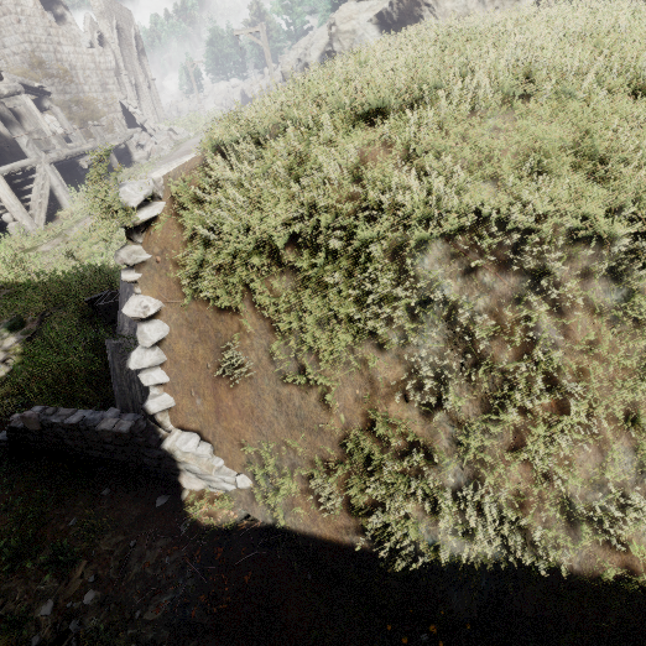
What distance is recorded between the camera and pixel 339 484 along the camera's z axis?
336 centimetres

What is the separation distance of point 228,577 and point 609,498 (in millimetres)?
3174

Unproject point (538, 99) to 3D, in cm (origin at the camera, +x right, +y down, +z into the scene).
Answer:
(157, -162, 277)

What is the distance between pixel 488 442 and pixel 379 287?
1.35m

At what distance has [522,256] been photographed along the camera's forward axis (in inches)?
102

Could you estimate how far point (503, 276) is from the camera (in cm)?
268

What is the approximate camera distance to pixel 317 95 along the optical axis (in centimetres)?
334

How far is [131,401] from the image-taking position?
528 cm

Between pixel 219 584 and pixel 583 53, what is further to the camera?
pixel 219 584

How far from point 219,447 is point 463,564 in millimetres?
2547

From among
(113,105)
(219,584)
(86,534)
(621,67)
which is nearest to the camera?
(621,67)

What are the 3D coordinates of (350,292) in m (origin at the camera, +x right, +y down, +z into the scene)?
(0.21, -0.22, 2.89)

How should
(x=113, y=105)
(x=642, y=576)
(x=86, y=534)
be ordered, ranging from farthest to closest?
(x=113, y=105) → (x=86, y=534) → (x=642, y=576)

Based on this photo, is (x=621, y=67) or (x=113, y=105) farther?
(x=113, y=105)

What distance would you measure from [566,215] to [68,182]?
21.8m

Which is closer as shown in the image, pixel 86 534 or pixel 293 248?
pixel 293 248

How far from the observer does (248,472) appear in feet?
13.0

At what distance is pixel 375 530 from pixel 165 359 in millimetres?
2580

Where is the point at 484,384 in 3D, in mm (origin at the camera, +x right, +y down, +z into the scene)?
(1124, 424, 2688)

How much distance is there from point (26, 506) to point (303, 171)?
4.92 metres

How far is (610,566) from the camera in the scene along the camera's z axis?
96.4 inches

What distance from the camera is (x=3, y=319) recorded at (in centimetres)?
869

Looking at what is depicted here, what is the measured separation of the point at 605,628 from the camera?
7.98ft
